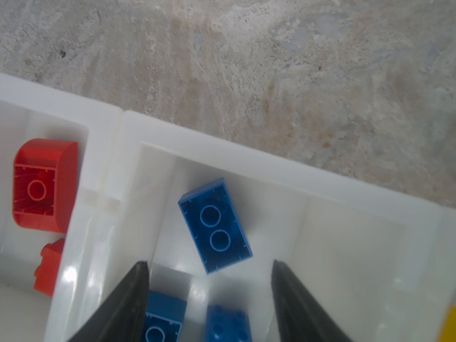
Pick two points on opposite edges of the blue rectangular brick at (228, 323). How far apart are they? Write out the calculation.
True span ≈ 3.0 cm
Endpoints: (205, 323), (249, 323)
Span in the image = 249 − 205 = 44 px
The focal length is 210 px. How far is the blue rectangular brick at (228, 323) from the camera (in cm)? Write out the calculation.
Distance = focal length × true span / span in the image = 210 × 3.0 / 44 = 14.3 cm
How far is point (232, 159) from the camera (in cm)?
7.8
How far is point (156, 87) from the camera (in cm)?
15.8
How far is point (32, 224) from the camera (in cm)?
14.8
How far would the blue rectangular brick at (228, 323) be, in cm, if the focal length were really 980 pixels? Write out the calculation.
Distance = focal length × true span / span in the image = 980 × 3.0 / 44 = 66.8 cm
